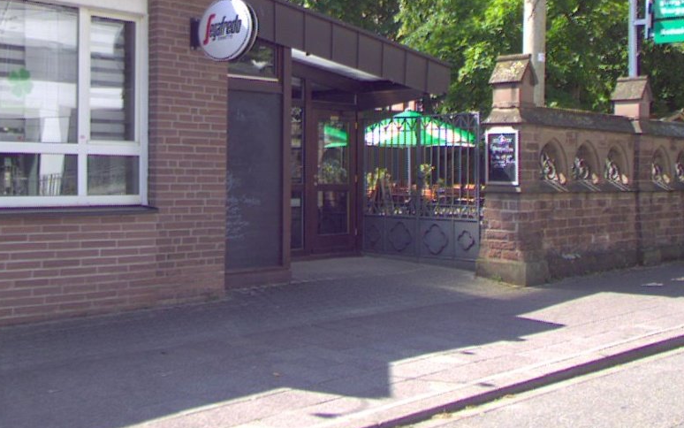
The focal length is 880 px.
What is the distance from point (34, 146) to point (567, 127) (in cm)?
763

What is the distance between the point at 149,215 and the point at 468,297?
148 inches

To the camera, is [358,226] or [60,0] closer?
[60,0]

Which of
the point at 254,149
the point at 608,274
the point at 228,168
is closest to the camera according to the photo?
the point at 228,168

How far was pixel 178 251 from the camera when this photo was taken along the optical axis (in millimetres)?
8855

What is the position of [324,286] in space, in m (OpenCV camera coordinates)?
(-0.22, 0.80, 10.10)

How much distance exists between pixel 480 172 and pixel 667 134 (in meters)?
4.52

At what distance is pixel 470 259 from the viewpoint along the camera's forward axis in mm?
12968

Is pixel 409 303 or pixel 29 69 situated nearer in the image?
pixel 29 69

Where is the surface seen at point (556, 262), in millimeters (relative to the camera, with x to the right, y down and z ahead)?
(2819, 605, 12322)

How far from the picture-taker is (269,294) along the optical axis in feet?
31.0

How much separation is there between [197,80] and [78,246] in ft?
7.02

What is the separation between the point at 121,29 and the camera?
9880 mm

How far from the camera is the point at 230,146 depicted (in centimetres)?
982

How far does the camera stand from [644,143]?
14492 millimetres

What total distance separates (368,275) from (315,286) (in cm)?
126

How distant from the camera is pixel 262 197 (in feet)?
33.5

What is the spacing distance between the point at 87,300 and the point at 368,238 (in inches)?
237

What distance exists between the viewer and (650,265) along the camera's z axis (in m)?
13.9

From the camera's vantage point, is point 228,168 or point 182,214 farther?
point 228,168

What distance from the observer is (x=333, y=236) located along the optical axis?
1289 centimetres

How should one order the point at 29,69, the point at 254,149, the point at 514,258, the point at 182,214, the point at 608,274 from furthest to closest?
the point at 608,274, the point at 514,258, the point at 254,149, the point at 182,214, the point at 29,69

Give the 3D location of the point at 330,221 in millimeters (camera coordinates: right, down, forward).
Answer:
(-212, 112, 13796)
